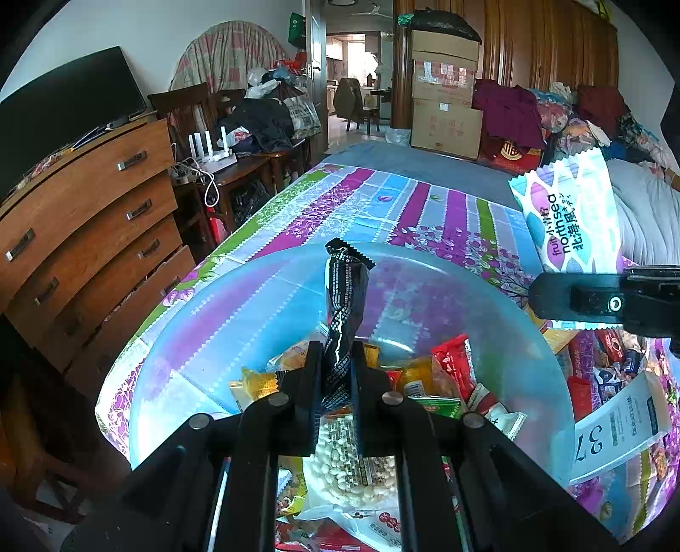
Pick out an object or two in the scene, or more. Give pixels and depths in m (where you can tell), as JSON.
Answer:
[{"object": "dresser", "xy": [85, 221]}, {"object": "blue bowl", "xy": [204, 339], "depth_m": 0.316}]

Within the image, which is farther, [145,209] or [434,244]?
[145,209]

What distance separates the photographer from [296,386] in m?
0.084

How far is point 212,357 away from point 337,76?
15.535ft

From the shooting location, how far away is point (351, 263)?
0.117 m

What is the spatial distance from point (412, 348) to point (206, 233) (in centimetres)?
133.6

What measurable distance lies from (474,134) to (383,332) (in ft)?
4.947

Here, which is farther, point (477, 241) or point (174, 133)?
point (174, 133)

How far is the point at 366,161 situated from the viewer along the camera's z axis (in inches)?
35.09

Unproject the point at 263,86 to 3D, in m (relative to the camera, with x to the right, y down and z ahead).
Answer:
(-0.509, -1.333, 1.348)

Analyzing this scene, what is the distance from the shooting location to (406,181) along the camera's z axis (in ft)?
2.490

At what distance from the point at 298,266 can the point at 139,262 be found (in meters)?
0.889

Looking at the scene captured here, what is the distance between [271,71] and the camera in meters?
1.400

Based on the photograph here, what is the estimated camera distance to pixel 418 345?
1.065 feet

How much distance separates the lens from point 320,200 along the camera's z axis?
2.054ft

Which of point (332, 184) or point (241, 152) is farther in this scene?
point (241, 152)

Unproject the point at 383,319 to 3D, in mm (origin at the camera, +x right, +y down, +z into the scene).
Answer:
(62, 49, 350)

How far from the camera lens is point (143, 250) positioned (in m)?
0.789
